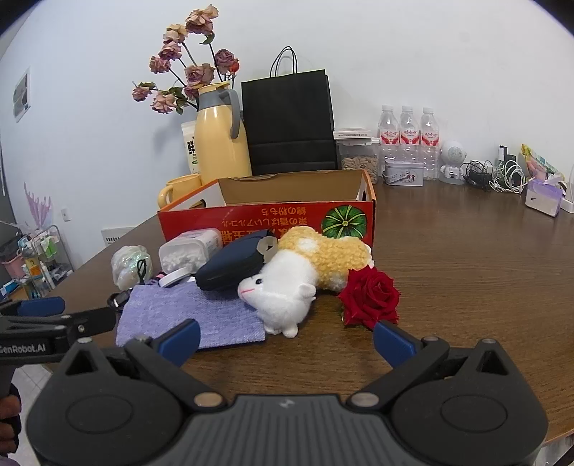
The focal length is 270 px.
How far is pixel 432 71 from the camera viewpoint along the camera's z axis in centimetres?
57.3

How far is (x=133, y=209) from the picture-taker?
1.08 m

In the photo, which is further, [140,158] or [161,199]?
[140,158]

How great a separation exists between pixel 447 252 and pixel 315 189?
0.31 meters

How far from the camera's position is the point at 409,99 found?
641 mm

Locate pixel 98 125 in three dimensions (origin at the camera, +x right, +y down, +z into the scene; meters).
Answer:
(-0.898, -0.626, 0.903)

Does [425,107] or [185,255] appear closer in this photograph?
[185,255]

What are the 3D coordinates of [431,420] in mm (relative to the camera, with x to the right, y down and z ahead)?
(31, 35, 44)

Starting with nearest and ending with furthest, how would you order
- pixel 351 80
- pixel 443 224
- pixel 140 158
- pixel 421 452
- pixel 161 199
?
pixel 421 452
pixel 443 224
pixel 161 199
pixel 351 80
pixel 140 158

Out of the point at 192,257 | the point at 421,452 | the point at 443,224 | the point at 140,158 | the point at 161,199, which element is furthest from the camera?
the point at 140,158

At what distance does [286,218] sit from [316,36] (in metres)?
0.68

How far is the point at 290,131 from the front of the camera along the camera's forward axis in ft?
2.24

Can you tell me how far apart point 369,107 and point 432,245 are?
55.3cm

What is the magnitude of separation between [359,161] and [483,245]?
423mm

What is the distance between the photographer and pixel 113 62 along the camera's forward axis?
739mm

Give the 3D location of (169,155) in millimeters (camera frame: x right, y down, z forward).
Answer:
(-464, -403, 913)

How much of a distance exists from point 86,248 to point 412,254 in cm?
170.8

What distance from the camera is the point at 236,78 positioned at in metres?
0.72

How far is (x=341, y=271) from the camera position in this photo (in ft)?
0.82

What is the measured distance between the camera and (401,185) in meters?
0.65

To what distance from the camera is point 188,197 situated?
0.47 meters

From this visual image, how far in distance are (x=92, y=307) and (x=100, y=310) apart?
19.7 centimetres

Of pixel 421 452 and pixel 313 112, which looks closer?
pixel 421 452
